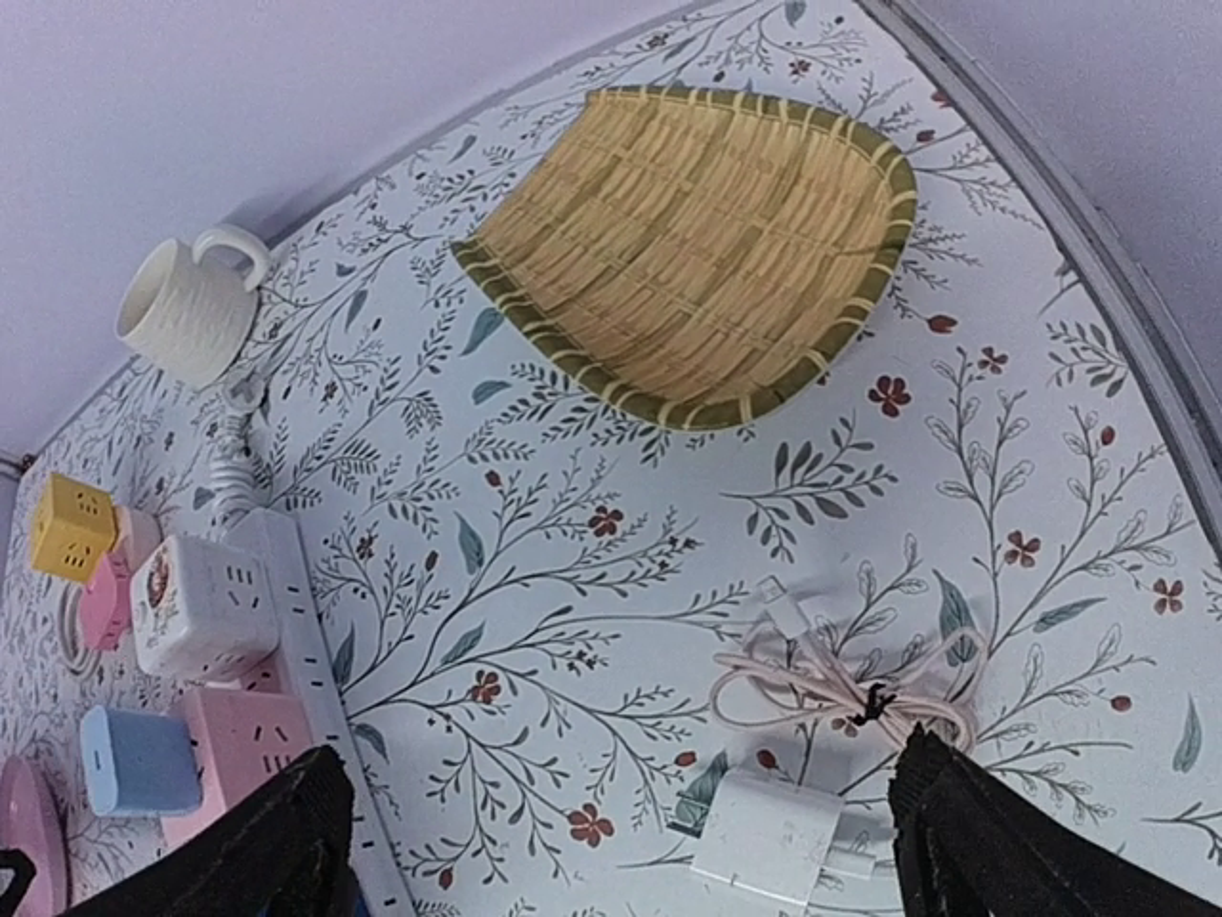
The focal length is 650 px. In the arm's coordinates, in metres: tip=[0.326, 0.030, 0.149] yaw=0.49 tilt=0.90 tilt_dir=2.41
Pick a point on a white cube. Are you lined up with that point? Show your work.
White cube: at (205, 625)
Going straight down, the gripper lands at: (779, 735)
Offset right in the picture ~ -0.228 m
Offset up in the picture ~ 0.039 m
Picture right, in the arm's axes = (cos(yaw), sin(yaw)) = (cos(0.49), sin(0.49)) = (0.882, 0.471)
Picture up, in the arm's axes = (-sin(yaw), cos(yaw)) = (-0.471, 0.882)
Move = offset right * picture right + offset up * picture up = -0.228 * (0.882, 0.471) + 0.039 * (-0.471, 0.882) = (-0.219, -0.073) m
New position = tip + move = (0.326, 0.030) + (-0.219, -0.073) = (0.107, -0.043) m
Length of the move = sqrt((-0.219)**2 + (-0.073)**2) = 0.231 m
Lined up (within 0.02 m)? 0.231 >= 0.02, so no
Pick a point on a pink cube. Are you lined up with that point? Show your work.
Pink cube: at (107, 591)
Going straight down, the gripper lands at: (779, 735)
Offset right in the picture ~ -0.432 m
Offset up in the picture ~ 0.066 m
Picture right, in the arm's axes = (cos(yaw), sin(yaw)) = (cos(0.49), sin(0.49)) = (0.882, 0.471)
Picture up, in the arm's axes = (-sin(yaw), cos(yaw)) = (-0.471, 0.882)
Move = offset right * picture right + offset up * picture up = -0.432 * (0.882, 0.471) + 0.066 * (-0.471, 0.882) = (-0.412, -0.145) m
New position = tip + move = (0.326, 0.030) + (-0.412, -0.145) = (-0.086, -0.115) m
Length of the move = sqrt((-0.412)**2 + (-0.145)**2) = 0.437 m
Lined up (within 0.02 m)? 0.437 >= 0.02, so no
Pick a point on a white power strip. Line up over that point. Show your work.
White power strip: at (264, 533)
Going straight down, the gripper lands at: (779, 735)
Offset right in the picture ~ -0.258 m
Offset up in the picture ~ 0.098 m
Picture right, in the arm's axes = (cos(yaw), sin(yaw)) = (cos(0.49), sin(0.49)) = (0.882, 0.471)
Picture up, in the arm's axes = (-sin(yaw), cos(yaw)) = (-0.471, 0.882)
Move = offset right * picture right + offset up * picture up = -0.258 * (0.882, 0.471) + 0.098 * (-0.471, 0.882) = (-0.274, -0.035) m
New position = tip + move = (0.326, 0.030) + (-0.274, -0.035) = (0.052, -0.005) m
Length of the move = sqrt((-0.274)**2 + (-0.035)**2) = 0.276 m
Lined up before moving (within 0.02 m)? 0.276 >= 0.02, so no
